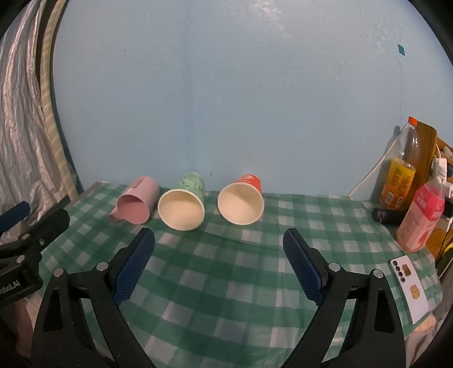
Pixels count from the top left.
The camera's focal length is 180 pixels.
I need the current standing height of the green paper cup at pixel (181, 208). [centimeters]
8.3 cm.
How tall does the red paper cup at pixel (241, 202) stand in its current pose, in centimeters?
8.2 cm.
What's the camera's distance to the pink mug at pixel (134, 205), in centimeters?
35.6 cm.
